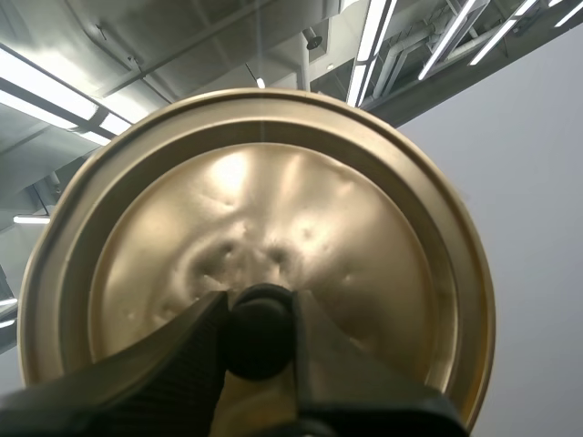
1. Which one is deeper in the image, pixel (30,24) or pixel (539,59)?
Pixel (30,24)
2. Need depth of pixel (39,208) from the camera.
2.78 metres
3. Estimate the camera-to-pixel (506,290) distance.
0.41 metres
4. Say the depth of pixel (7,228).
2.77 metres
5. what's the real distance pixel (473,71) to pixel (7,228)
4.36 metres
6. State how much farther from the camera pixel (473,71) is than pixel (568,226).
3.08 metres
